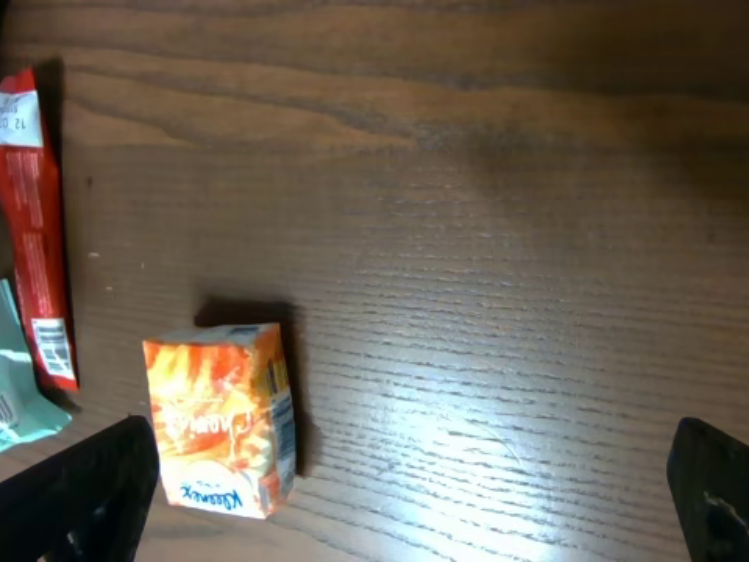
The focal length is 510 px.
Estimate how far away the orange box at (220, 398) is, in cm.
20.2
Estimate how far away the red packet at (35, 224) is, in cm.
24.3
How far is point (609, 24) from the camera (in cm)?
16.3
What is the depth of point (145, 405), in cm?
24.7
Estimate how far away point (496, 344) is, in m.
0.188
